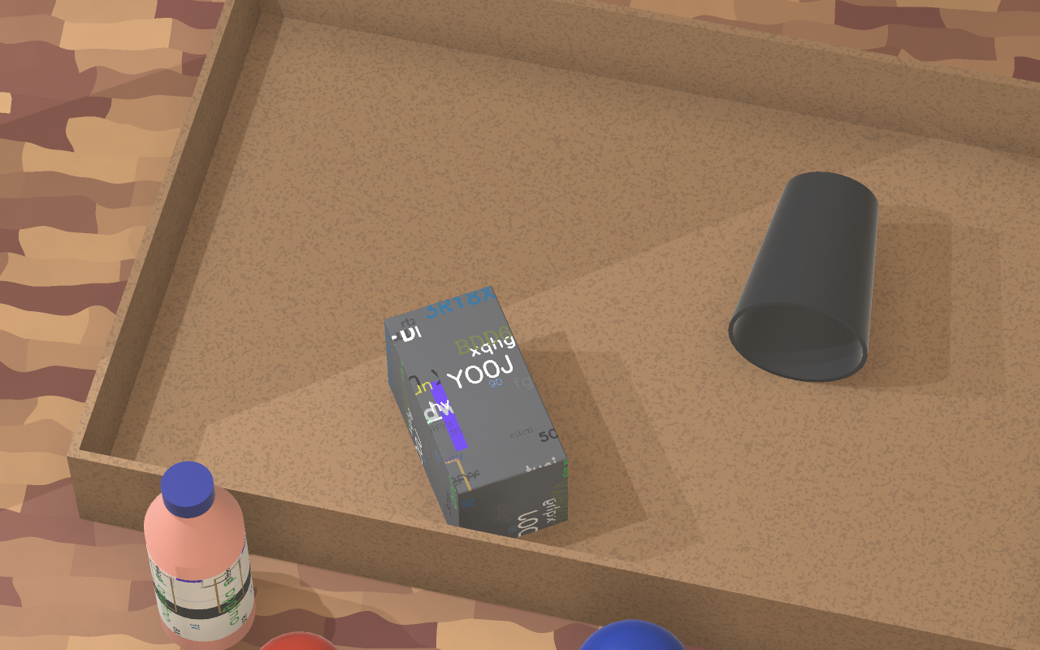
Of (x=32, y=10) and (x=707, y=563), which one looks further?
(x=32, y=10)

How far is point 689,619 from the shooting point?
2253mm

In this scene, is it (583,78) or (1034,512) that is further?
(583,78)

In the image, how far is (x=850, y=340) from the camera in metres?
2.37

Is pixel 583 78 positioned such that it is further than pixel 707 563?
Yes

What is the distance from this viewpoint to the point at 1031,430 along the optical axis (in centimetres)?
235.3

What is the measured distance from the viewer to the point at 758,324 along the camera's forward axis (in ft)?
7.79

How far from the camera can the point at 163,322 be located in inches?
94.52

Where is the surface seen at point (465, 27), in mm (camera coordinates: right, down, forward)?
(-36, -194, 2490)

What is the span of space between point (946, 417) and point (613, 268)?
233 millimetres

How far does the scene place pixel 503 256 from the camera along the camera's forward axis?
2.42m

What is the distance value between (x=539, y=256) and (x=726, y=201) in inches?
5.01

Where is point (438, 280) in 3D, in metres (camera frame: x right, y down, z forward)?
(-0.052, -0.028, 2.416)

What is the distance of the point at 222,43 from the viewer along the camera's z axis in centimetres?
243.4

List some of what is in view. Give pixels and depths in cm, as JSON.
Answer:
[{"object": "box", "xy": [477, 417], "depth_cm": 227.4}]

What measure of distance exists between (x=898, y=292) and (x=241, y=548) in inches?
18.49

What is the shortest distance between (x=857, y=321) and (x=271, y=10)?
0.47m

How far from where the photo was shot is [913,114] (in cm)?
245.5
